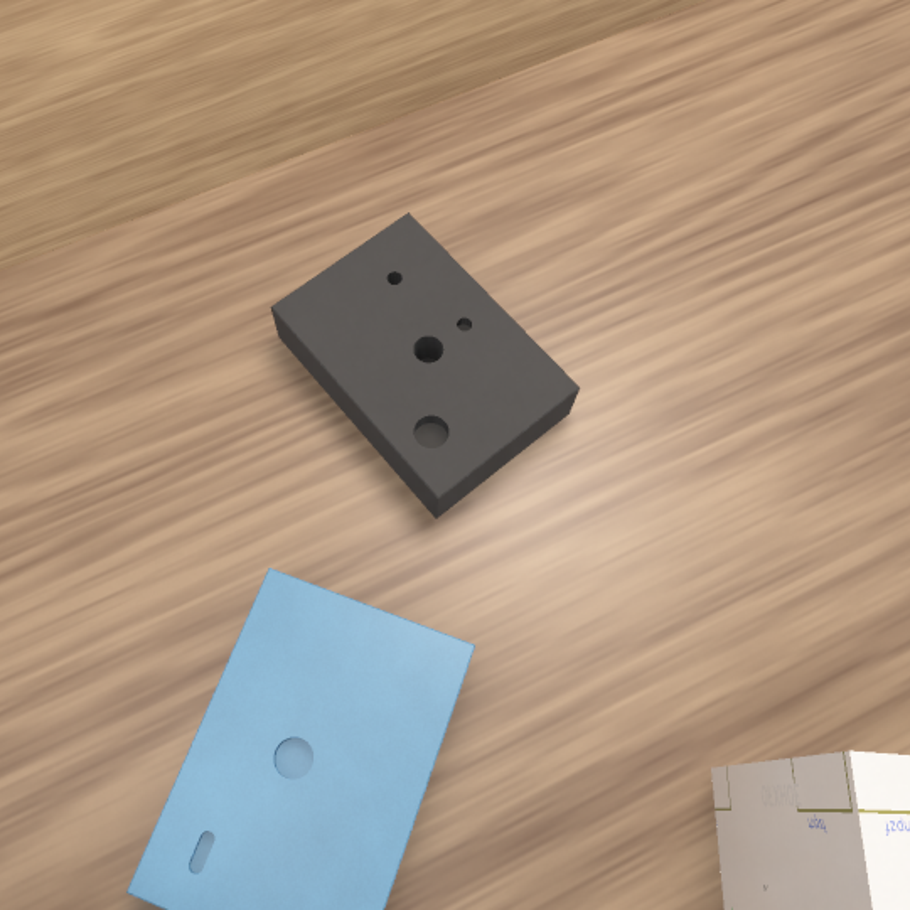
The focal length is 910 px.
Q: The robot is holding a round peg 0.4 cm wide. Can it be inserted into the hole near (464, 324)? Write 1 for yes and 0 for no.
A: 1
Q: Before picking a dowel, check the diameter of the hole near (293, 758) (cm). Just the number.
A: 1.3
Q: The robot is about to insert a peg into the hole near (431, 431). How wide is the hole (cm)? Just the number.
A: 1.3
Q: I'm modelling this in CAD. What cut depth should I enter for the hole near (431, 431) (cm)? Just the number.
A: 0.7
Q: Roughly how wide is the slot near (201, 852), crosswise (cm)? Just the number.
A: 0.5
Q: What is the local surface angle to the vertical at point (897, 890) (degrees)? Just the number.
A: 61
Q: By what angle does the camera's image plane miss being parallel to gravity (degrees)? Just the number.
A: 69
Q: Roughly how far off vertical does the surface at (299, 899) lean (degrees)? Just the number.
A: 90
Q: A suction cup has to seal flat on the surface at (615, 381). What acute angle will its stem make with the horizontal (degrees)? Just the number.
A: 90
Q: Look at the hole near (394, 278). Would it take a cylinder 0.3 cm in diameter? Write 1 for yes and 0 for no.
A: 1
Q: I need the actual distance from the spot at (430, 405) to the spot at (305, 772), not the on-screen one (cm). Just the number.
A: 13.2
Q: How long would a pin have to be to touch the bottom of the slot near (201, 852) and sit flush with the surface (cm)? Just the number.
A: 0.3
